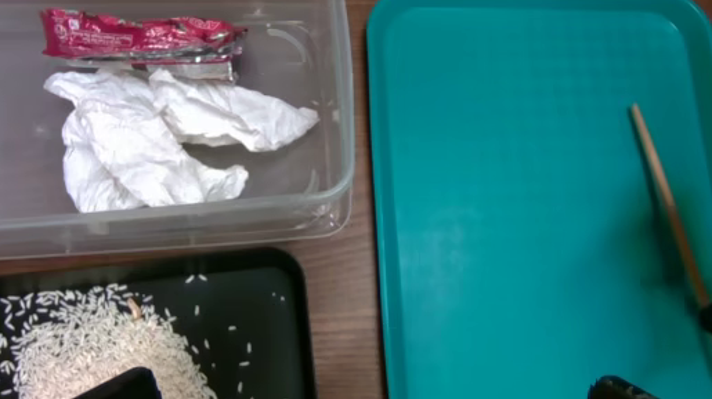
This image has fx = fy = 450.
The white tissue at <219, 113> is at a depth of 29.8 centimeters.
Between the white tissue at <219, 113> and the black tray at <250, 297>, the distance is 12.9 centimeters.
